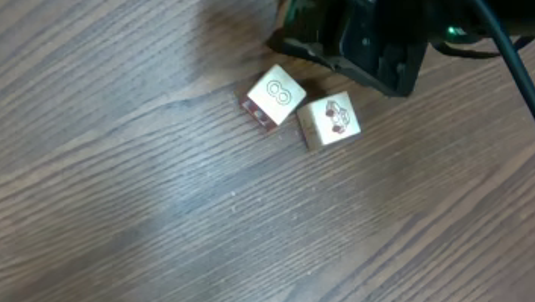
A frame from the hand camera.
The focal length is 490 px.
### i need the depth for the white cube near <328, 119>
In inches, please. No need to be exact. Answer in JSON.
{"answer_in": 13}

